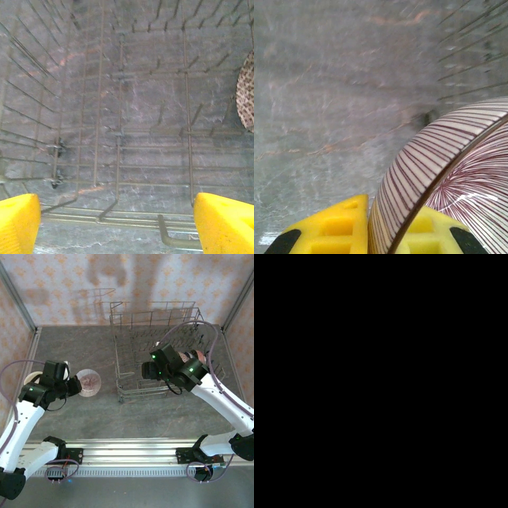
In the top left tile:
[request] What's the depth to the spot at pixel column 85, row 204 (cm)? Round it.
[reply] 34 cm
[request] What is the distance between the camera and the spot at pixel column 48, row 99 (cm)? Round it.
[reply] 40 cm
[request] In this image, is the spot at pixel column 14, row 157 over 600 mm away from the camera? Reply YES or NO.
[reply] NO
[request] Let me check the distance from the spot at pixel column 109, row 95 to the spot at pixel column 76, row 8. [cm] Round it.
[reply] 22 cm
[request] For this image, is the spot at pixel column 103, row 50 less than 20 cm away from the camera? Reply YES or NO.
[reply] NO
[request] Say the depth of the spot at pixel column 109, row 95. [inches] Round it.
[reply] 15 in
